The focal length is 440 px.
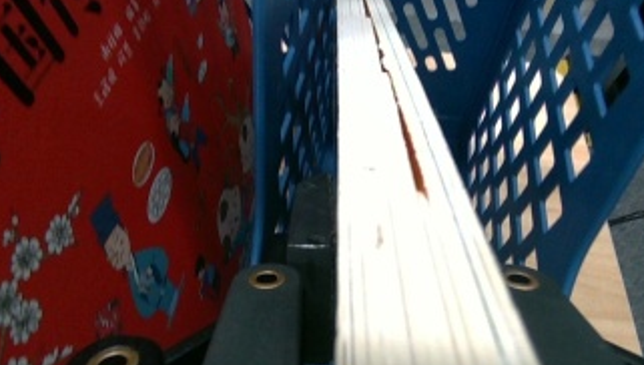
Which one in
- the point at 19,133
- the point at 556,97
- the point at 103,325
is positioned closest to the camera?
the point at 19,133

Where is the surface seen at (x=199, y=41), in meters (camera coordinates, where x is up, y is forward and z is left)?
(0.048, 0.147, 0.041)

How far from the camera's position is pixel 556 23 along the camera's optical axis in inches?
5.87

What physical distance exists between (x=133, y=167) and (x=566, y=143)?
0.390ft

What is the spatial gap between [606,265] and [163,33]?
0.780ft

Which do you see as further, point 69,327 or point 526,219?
point 526,219

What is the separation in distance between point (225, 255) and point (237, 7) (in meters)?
0.10

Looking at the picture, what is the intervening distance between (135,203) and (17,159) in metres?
0.04

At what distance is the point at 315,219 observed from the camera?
90 mm

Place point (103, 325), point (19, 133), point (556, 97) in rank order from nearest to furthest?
point (19, 133) → point (103, 325) → point (556, 97)

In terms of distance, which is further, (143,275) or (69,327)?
(143,275)

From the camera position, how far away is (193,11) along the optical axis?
0.466ft

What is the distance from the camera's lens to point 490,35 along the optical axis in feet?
0.69

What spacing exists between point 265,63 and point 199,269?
85 mm

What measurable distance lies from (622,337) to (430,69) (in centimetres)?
16.4

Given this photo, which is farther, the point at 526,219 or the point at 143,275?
the point at 526,219

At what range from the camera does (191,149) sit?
142 millimetres

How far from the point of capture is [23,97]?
7.6 centimetres

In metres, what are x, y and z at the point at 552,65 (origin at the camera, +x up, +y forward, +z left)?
(0.039, 0.143, -0.077)

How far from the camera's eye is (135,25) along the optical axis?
0.11 m

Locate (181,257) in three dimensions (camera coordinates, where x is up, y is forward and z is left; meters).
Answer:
(-0.024, 0.137, 0.044)

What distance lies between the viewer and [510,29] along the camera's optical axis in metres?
0.20

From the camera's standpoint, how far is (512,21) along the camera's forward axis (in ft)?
0.64
